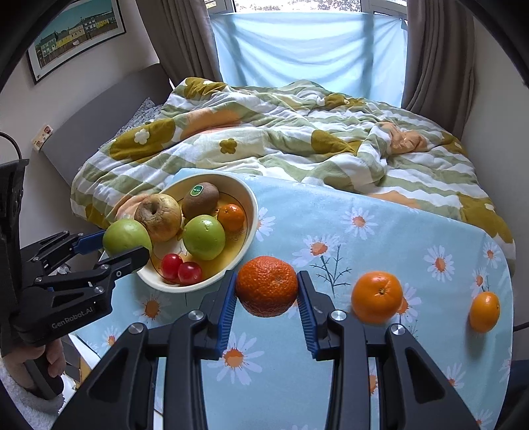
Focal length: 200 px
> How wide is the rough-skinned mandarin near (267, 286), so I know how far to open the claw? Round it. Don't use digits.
Three centimetres.
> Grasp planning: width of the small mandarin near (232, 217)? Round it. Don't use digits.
Four centimetres.
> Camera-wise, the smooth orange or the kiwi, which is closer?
The smooth orange.
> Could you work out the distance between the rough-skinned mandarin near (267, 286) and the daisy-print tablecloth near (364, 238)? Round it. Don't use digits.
Twenty centimetres.
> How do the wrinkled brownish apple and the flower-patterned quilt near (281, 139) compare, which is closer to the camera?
The wrinkled brownish apple.
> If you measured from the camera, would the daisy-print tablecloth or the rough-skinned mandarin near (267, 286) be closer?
The rough-skinned mandarin.
